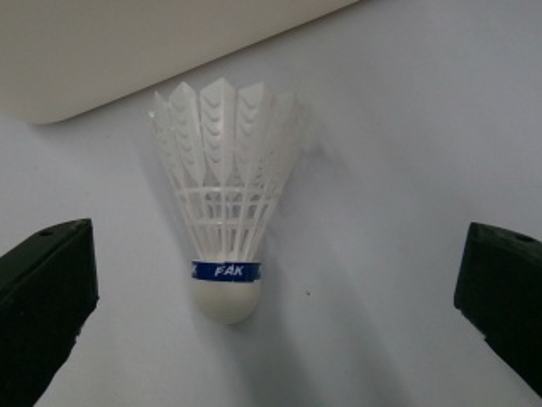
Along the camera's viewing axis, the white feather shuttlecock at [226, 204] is 12.3 centimeters out.
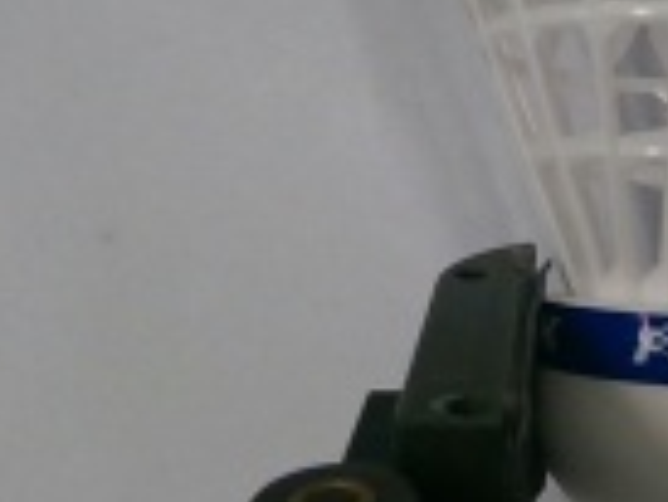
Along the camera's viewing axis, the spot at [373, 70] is 13.9 centimeters out.
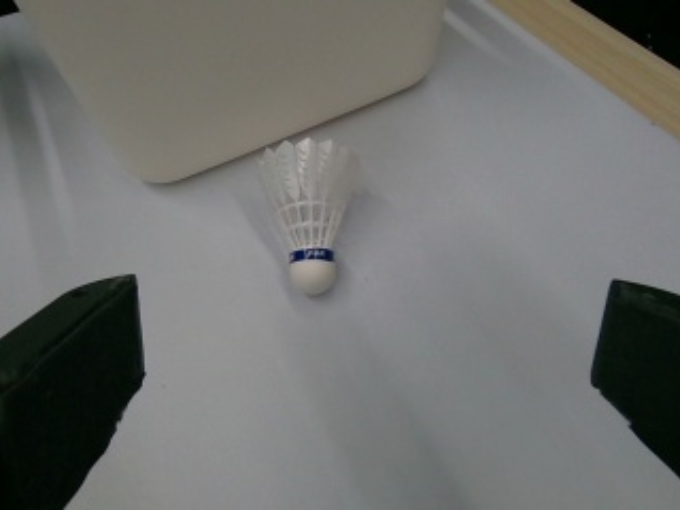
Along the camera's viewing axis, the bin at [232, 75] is 26.0 centimeters out.
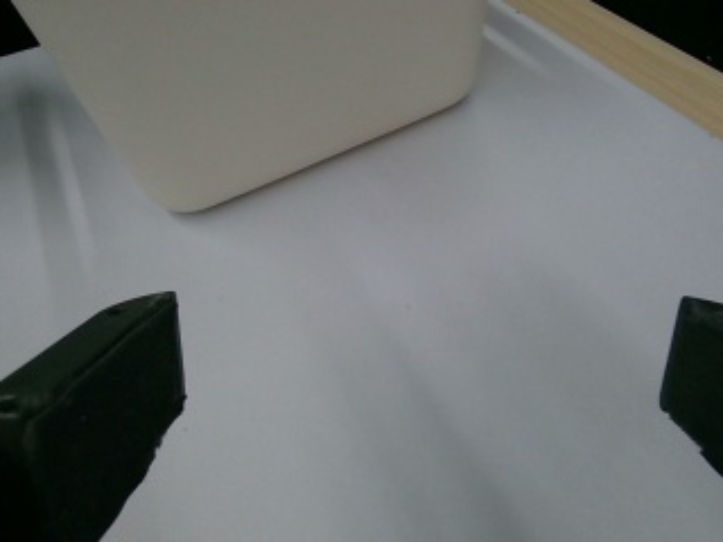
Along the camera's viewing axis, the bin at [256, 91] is 26.3 centimeters out.
